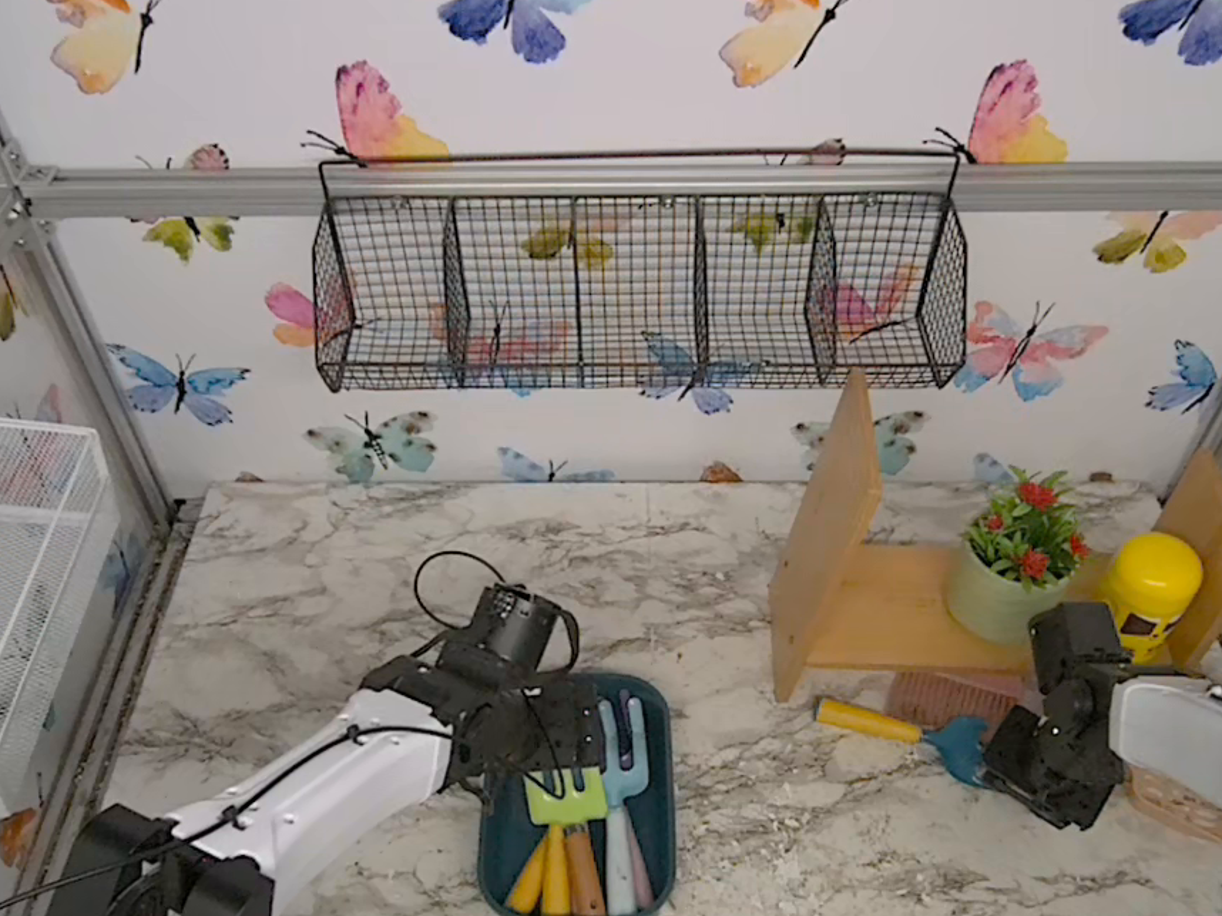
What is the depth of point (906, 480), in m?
1.25
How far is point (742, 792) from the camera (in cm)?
99.8
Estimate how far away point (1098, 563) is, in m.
0.95
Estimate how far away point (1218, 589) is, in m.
0.92
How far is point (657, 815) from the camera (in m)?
0.95
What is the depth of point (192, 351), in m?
1.11
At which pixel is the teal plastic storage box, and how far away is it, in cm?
(507, 832), 95.8 cm
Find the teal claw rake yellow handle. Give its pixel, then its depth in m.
(556, 849), 0.920 m
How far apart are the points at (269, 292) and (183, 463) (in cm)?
26.8
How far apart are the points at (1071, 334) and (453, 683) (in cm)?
79.7
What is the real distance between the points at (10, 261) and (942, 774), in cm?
98.0
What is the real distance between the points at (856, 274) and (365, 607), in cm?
59.6
